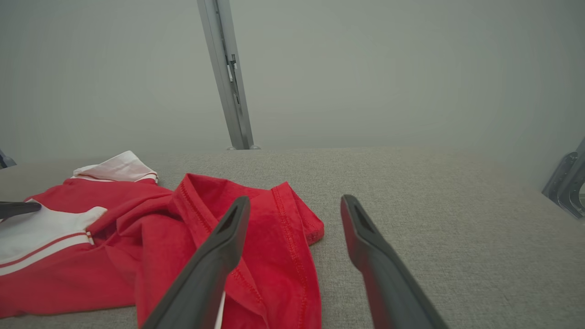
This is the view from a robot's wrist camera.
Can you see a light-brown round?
No.
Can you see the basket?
No.
Where along the depth axis is the garment at (159, 228), counting from the camera, in centimeters? Number only.
18.5
